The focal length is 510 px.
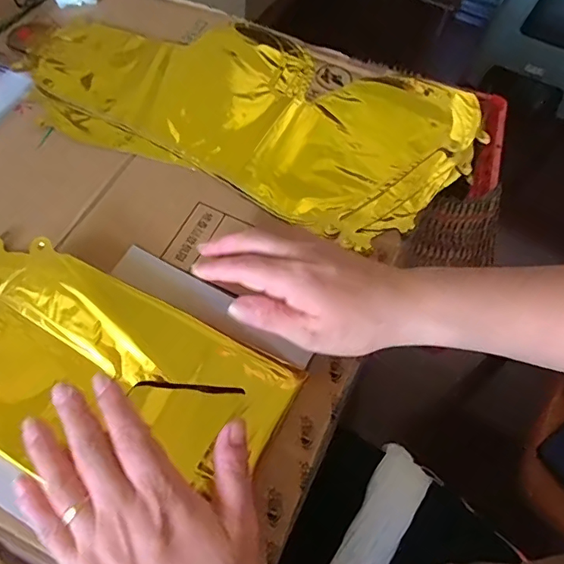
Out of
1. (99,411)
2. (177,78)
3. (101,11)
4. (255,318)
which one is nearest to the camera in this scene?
(99,411)

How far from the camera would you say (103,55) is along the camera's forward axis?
0.506 m

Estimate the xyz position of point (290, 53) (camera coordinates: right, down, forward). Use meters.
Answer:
(0.009, -0.243, 0.537)

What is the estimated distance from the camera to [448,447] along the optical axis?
701 millimetres

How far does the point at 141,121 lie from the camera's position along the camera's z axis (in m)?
0.468

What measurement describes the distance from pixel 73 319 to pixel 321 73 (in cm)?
34.7

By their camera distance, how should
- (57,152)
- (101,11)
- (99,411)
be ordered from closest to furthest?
(99,411), (57,152), (101,11)

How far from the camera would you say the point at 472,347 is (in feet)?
1.102

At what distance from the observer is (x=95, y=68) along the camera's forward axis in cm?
49.7

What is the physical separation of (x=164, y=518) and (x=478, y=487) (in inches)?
22.02

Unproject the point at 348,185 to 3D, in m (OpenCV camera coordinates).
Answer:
(0.059, -0.086, 0.455)

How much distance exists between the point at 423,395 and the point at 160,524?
0.532 meters

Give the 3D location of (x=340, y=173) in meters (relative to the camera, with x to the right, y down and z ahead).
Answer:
(0.053, -0.099, 0.461)

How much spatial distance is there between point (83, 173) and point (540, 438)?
0.652 m

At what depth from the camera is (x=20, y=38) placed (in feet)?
1.685

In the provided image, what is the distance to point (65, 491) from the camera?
270 mm

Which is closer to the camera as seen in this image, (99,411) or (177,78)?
(99,411)

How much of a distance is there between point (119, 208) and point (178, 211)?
48 mm

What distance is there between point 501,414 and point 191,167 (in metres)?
0.537

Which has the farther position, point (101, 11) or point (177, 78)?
point (101, 11)

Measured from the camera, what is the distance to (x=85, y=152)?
442mm

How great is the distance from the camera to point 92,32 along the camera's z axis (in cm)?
52.5

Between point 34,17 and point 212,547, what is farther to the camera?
point 34,17
